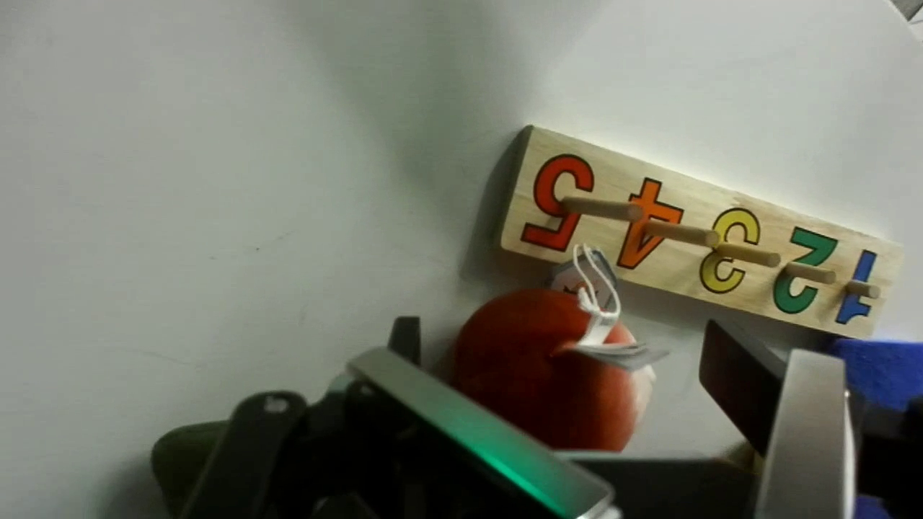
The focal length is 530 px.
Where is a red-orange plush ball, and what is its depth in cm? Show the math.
Pixel: (559, 393)
Endpoints: (472, 316), (636, 416)
Size in the image = √((636 − 472)² + (416 − 316)²) = 192 px
Real size ≈ 6.9 cm
Depth = focal length × real size / size in the image = 530 × 6.9 / 192 = 19.0 cm
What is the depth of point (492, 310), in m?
0.201
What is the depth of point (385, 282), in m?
0.229
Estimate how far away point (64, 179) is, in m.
0.195
